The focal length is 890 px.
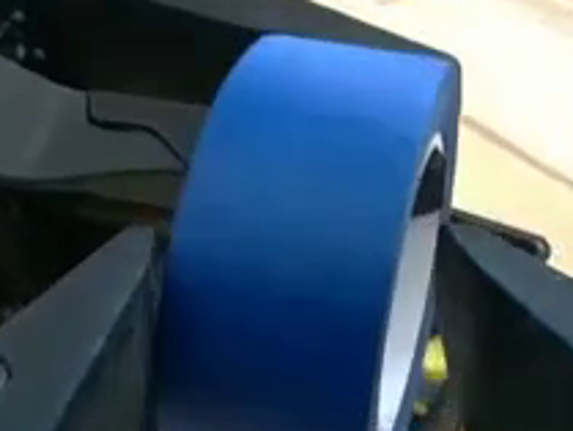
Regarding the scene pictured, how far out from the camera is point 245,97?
103mm

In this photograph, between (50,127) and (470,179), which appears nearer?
(50,127)

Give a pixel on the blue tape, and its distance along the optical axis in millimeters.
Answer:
[305, 278], 95 millimeters

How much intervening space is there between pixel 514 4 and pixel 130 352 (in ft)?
1.651

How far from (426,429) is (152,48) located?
213 millimetres

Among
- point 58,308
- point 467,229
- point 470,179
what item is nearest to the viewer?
point 58,308

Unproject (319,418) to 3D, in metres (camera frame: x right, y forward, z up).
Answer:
(0.003, 0.099, -0.021)

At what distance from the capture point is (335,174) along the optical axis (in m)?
0.097

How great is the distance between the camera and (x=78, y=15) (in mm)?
146

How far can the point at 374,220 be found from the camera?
0.311 ft

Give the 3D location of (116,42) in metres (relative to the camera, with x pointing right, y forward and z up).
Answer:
(-0.029, 0.148, 0.029)

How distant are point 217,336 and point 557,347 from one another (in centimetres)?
3.7

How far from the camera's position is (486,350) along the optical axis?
0.093m

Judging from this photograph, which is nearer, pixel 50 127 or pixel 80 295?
pixel 80 295

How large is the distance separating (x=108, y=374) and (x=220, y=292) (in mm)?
23

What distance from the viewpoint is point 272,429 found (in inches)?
4.00

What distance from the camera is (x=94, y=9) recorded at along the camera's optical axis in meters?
0.143

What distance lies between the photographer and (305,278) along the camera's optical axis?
95mm
